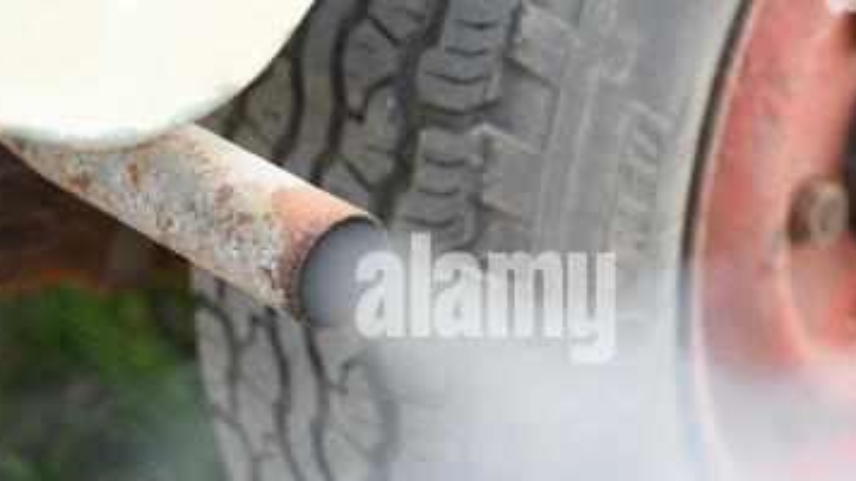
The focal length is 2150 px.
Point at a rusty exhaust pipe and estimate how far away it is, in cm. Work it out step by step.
Position in the image: (227, 217)
Edge pixels: (6, 140), (352, 270)
Apparent size = sqrt((352 - 6)^2 + (270 - 140)^2) = 370 px
Physical size: about 15.0 cm
Distance = focal length * physical size / apparent size = 2150 * 15.0 / 370 = 87.2 cm
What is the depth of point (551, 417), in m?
1.15
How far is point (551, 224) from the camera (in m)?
1.10
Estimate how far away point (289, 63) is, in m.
1.13
